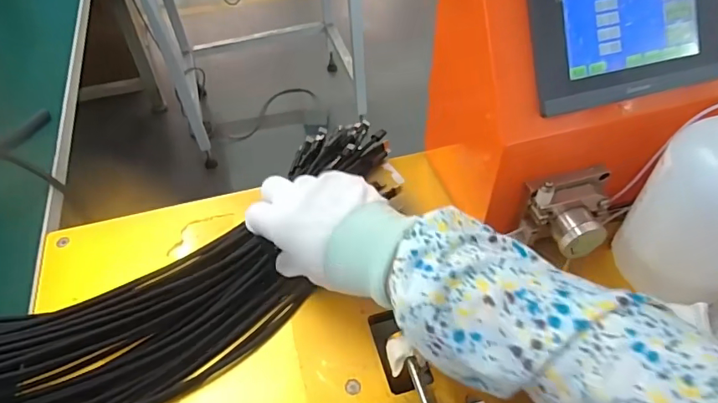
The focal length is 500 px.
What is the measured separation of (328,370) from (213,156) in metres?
1.312

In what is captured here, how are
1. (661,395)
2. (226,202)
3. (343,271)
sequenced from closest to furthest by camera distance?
(661,395)
(343,271)
(226,202)

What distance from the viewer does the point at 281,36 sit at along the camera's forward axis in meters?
1.827

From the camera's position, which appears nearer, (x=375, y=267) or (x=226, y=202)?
(x=375, y=267)

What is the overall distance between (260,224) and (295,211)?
32mm

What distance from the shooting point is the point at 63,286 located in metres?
0.384

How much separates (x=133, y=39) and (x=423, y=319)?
152.5 centimetres

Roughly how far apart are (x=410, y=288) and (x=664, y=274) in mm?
194

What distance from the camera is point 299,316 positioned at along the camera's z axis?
14.20 inches

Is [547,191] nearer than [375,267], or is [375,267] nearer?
[375,267]

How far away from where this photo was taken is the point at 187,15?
2180mm

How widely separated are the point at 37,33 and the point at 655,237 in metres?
1.568

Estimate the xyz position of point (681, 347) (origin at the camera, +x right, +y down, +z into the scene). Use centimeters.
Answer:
(13.6, 6.1, 20.8)

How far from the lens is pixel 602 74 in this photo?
320mm

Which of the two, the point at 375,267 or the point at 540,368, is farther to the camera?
the point at 375,267

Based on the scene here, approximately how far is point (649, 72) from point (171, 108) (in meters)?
1.628

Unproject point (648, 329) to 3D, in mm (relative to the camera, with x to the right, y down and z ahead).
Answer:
(127, 56, 217)

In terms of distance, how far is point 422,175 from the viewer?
0.450 meters

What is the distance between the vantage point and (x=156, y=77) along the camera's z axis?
5.237ft

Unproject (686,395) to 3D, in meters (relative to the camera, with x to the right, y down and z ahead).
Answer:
(0.130, 0.077, 0.196)

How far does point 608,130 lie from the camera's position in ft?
1.128

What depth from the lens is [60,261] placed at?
399 mm

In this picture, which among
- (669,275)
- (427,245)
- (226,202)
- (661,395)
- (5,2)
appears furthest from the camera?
(5,2)
